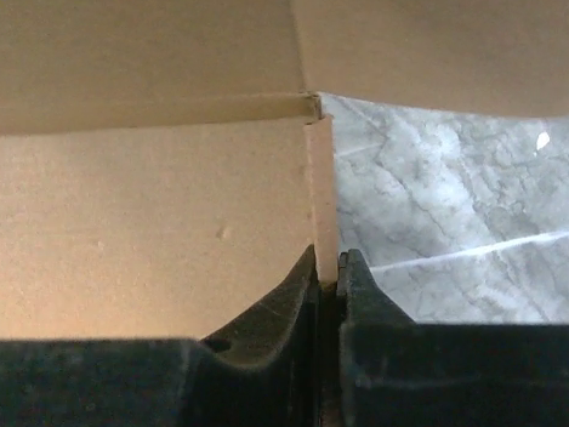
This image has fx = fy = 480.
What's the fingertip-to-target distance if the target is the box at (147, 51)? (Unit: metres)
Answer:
0.088 m
